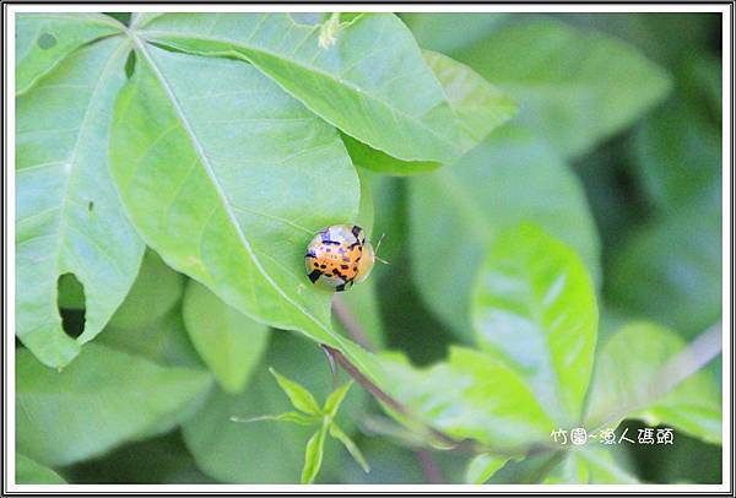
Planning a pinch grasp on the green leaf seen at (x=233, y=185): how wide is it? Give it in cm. 3.0
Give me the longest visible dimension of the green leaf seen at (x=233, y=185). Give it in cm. 5.7
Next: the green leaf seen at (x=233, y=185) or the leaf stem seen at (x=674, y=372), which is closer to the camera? green leaf
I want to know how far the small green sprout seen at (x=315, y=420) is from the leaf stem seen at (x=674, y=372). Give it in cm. 7.5
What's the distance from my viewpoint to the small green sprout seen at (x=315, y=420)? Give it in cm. 19.3
